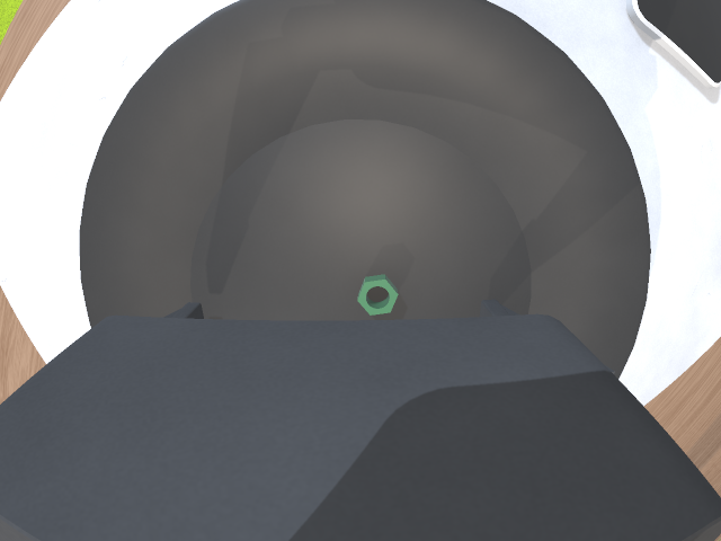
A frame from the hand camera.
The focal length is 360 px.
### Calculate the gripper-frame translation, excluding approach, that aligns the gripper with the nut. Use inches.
0.5 inches to the right, 0.2 inches up

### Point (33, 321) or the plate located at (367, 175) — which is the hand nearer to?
the plate

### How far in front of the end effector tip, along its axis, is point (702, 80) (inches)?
around 0.2 inches

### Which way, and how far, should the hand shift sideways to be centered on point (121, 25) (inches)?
4.0 inches to the left

